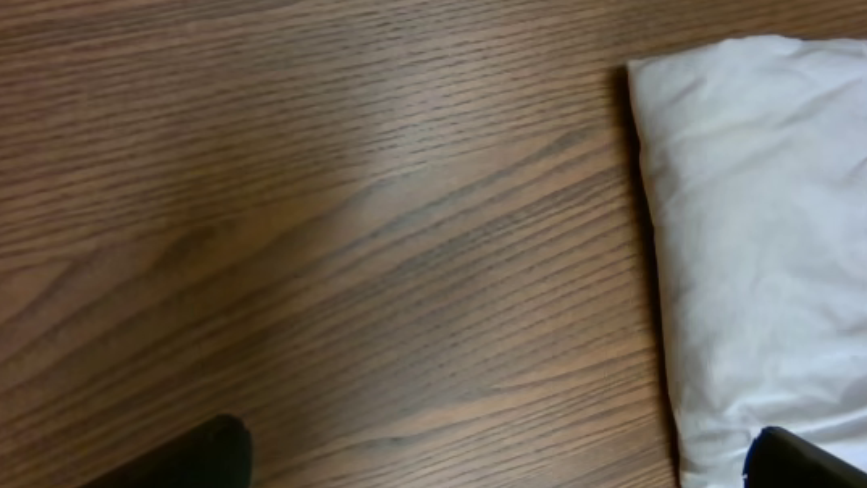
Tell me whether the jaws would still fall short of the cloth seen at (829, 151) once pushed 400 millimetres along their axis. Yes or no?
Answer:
no
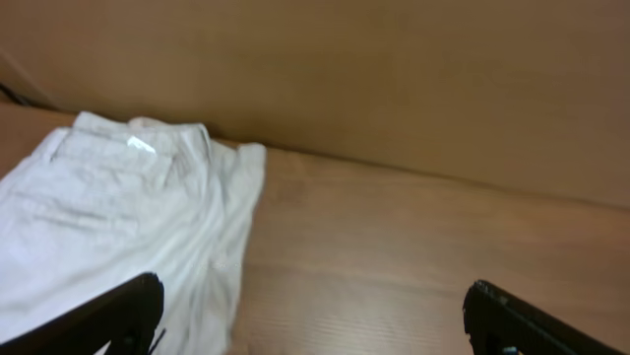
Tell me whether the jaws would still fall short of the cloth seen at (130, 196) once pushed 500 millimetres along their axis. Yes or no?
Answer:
no
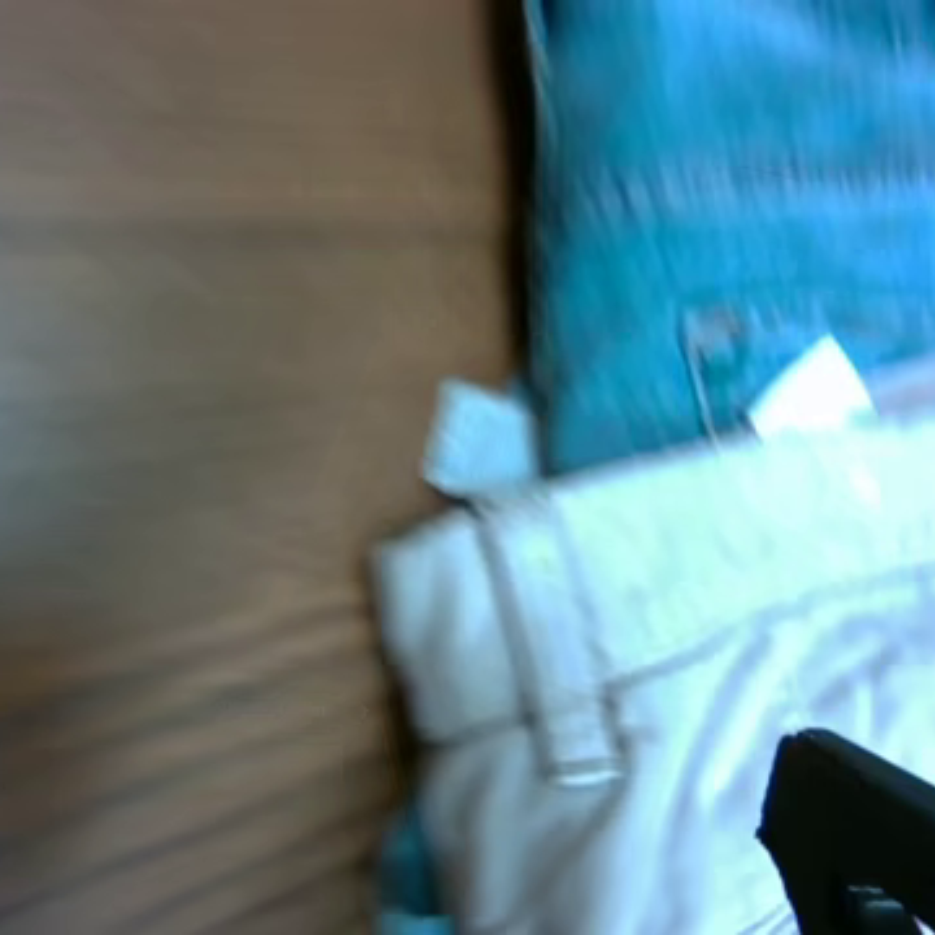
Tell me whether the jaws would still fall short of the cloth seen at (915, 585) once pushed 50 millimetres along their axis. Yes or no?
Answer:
yes
